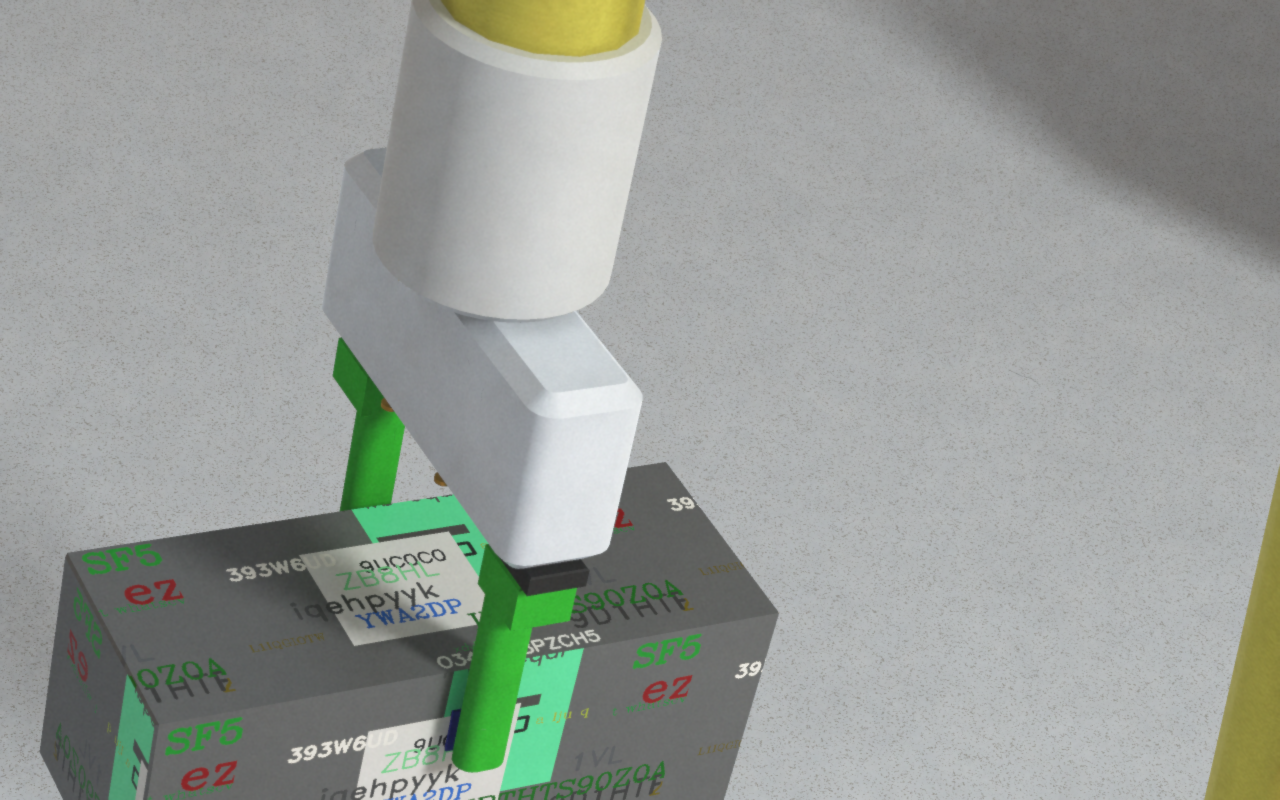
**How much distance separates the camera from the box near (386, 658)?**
0.87 m

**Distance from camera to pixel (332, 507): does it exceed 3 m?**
Nope

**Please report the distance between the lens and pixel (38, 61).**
1.79 m

